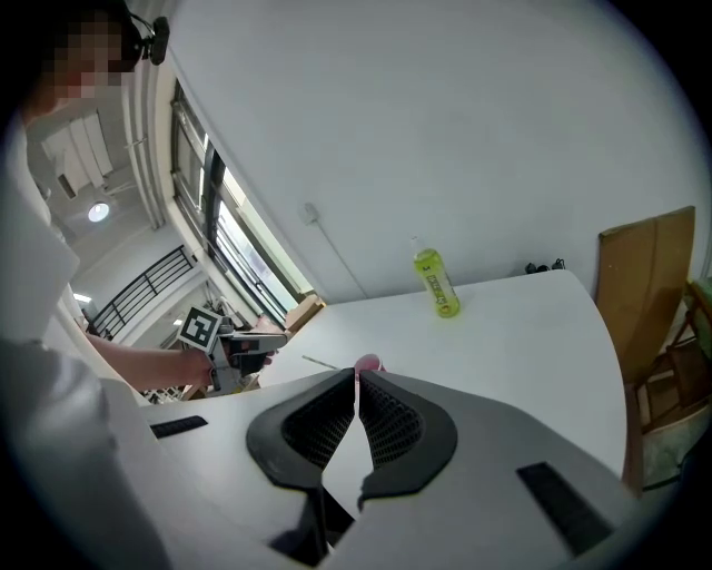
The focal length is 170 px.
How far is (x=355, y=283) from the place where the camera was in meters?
0.90

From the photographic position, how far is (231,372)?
9.19 inches

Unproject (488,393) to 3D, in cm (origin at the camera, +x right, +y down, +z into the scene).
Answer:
(21.4, 17.7, 20.5)

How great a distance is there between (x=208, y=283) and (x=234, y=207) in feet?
10.20

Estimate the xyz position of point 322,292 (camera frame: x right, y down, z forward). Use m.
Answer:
(-0.236, 0.047, 1.100)

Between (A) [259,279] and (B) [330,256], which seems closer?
(B) [330,256]

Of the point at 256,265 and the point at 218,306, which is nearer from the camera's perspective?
the point at 256,265

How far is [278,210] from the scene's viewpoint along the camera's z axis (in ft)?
2.81

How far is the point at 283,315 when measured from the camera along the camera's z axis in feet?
8.26

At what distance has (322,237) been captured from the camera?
0.82m

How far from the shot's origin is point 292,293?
189.2 cm

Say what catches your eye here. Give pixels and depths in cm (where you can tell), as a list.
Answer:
- straw [316, 361]
- cup [368, 363]: 34.7 cm

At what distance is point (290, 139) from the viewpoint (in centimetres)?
57.0

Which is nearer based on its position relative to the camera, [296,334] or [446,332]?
[446,332]

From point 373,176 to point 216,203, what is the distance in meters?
2.33

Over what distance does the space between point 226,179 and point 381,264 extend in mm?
2040

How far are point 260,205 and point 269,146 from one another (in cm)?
35.3

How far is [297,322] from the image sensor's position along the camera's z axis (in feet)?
3.45
